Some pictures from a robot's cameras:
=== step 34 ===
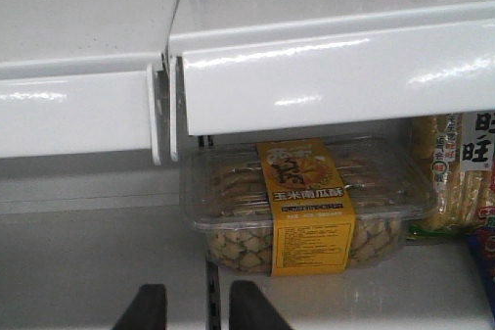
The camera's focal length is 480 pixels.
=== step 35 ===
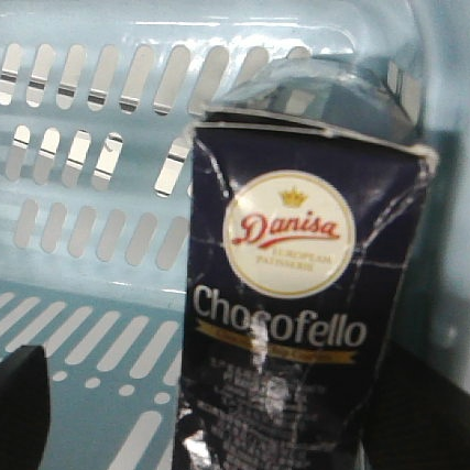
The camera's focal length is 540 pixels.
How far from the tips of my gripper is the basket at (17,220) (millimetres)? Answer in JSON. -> {"result_mm": 225}
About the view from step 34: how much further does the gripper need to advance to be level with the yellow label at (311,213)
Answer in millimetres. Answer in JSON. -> {"result_mm": 298}
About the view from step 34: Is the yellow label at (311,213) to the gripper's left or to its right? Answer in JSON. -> {"result": "right"}
